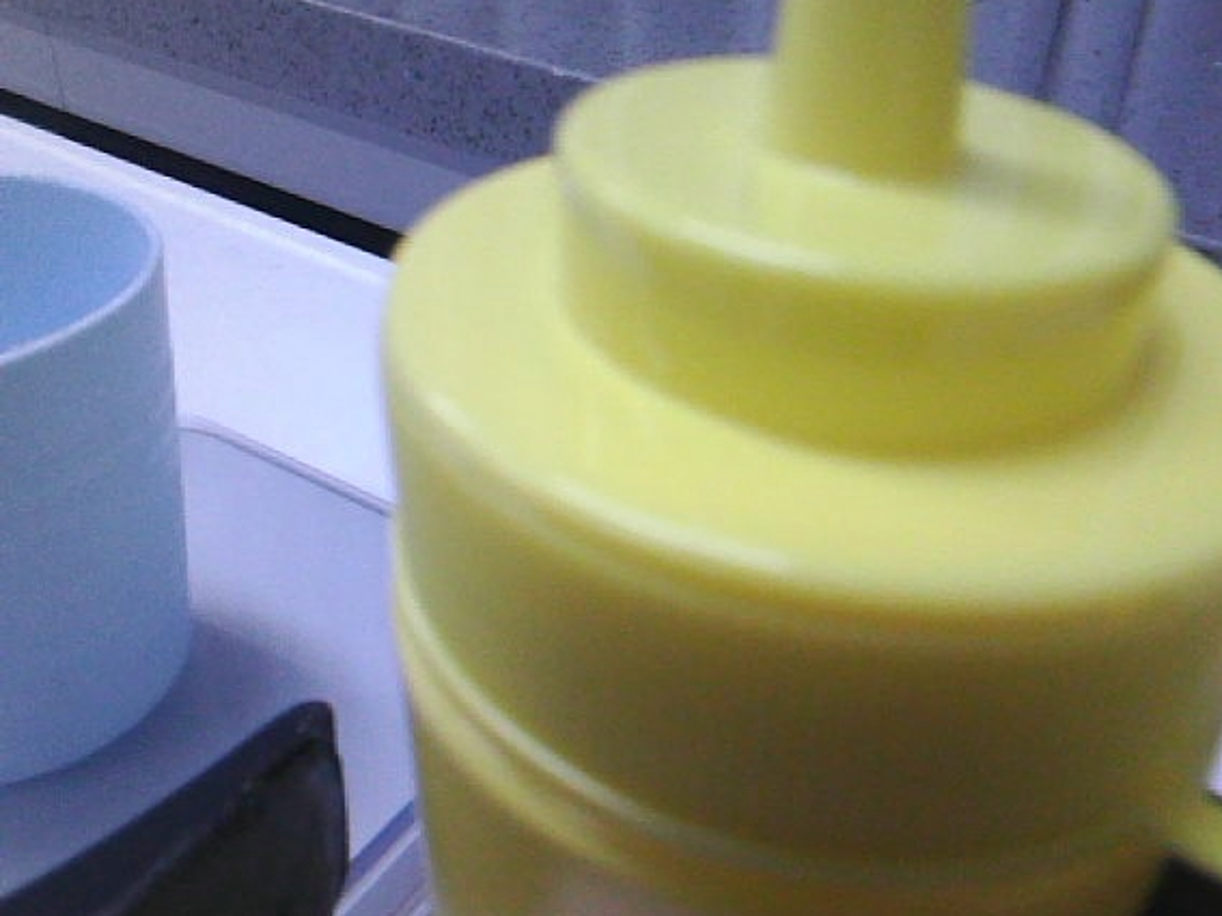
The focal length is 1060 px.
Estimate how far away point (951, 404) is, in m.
0.065
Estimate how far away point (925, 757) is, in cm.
6.2
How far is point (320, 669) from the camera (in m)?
0.210
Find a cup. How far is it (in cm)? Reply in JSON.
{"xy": [93, 544], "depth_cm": 16.2}
